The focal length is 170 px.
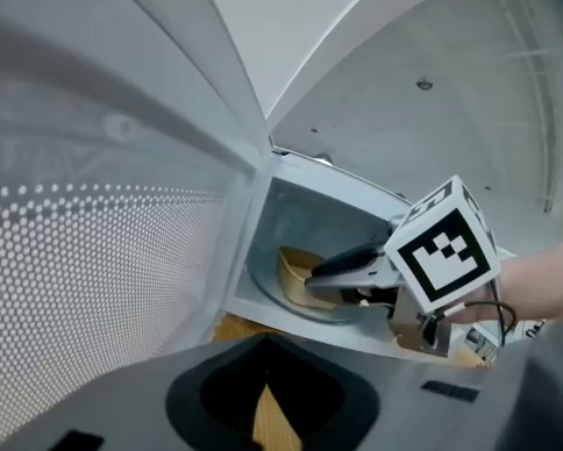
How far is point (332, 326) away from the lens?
0.227 m

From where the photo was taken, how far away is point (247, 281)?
0.269m

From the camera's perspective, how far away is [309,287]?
0.210 m

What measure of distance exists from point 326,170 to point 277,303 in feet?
0.629

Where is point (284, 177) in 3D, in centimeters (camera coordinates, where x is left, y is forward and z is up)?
(-0.4, 20.5, 5.7)

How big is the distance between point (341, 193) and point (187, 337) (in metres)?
0.220

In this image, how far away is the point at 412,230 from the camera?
10.6cm

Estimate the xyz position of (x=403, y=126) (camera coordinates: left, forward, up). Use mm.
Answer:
(-2490, 3057, 2050)

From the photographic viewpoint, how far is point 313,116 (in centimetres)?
404.3

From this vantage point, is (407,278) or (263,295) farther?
(263,295)

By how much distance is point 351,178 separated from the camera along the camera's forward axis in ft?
0.660

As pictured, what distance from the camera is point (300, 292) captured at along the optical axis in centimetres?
24.7

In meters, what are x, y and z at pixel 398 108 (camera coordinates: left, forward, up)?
(-2.149, 2.666, 2.146)

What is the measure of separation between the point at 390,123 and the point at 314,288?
14.206 feet

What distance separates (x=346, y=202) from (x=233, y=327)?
0.233 meters

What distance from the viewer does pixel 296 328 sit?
22.7 centimetres

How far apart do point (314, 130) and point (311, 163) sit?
5.302m

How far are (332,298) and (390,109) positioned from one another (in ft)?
13.127

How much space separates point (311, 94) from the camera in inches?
127.57
